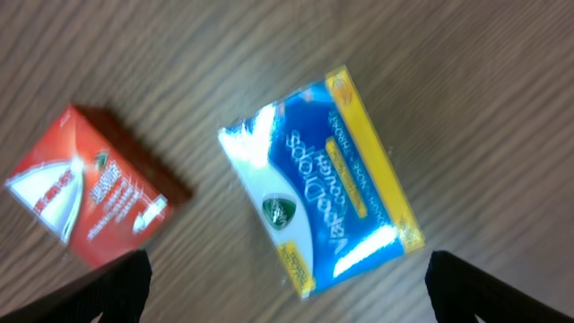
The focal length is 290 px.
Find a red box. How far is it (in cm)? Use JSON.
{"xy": [92, 185], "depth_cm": 17.3}
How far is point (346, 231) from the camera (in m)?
0.170
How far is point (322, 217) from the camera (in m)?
0.169
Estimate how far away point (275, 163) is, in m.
0.167
